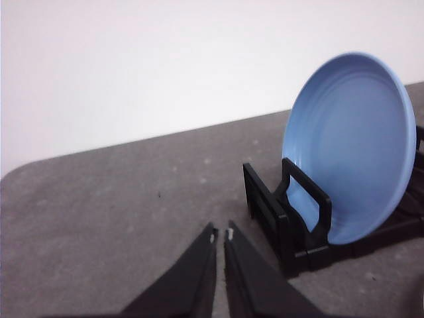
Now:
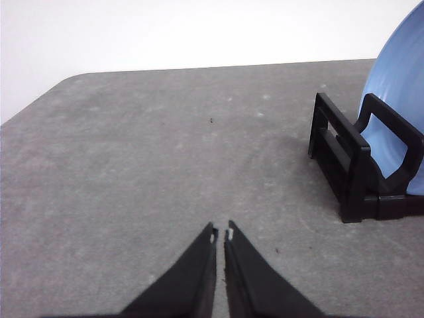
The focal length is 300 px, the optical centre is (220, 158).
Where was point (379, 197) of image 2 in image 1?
[308, 251]
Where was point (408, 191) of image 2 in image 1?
[329, 241]
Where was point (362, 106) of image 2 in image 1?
[282, 169]
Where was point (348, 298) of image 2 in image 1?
out of view
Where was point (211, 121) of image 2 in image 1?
[158, 196]
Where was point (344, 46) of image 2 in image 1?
[269, 101]
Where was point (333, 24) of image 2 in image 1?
[255, 85]
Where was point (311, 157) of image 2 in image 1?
[251, 217]
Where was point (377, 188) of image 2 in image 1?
[305, 243]
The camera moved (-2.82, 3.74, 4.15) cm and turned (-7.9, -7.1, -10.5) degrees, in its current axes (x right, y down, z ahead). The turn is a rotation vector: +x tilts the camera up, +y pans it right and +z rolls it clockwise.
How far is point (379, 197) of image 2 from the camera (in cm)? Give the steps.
Match in image 1: (308, 251)
Lens distortion: small
Corrected for the turn = (308, 251) rotated by (7.9, 7.1, 10.5) degrees = (331, 228)
Shift in x = 331 − 379 = -48 px
Pixels from centre = 331 − 220 = 111 px
Depth = (focal length × move right − pixels from centre × move ahead) ÷ shift = (300 × (-2.82) − 111 × 4.15) ÷ (-48) = (-846 − 460.65) ÷ (-48) = -1306.65 ÷ (-48) = 27.2 cm
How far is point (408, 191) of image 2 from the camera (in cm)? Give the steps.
Match in image 1: (329, 241)
Lens distortion: small
Corrected for the turn = (329, 241) rotated by (7.9, 7.1, 10.5) degrees = (355, 223)
Shift in x = 355 − 408 = -53 px
Pixels from centre = 355 − 220 = 135 px
Depth = (focal length × move right − pixels from centre × move ahead) ÷ shift = (300 × (-2.82) − 135 × 4.15) ÷ (-53) = (-846 − 560.25) ÷ (-53) = -1406.25 ÷ (-53) = 26.5 cm
